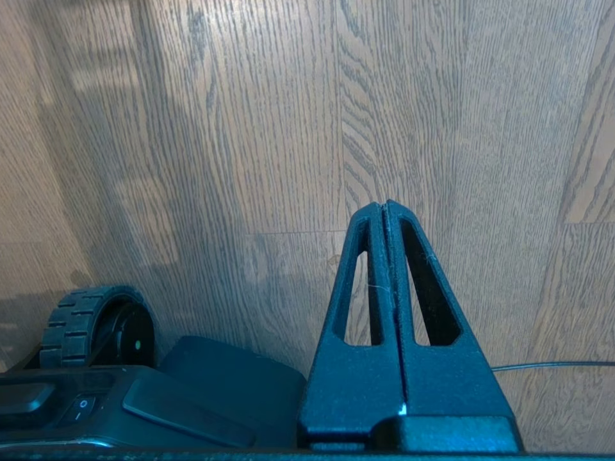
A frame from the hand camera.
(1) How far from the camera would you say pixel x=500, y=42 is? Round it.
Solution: 38 cm
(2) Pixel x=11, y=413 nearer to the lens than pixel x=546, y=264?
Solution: yes
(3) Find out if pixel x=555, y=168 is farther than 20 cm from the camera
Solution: yes
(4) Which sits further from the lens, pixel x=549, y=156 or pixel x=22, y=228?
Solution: pixel x=22, y=228
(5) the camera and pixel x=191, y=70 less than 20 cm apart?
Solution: no
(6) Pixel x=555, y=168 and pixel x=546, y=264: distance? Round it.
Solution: 12 cm
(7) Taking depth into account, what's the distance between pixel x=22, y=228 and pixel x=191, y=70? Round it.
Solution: 30 cm
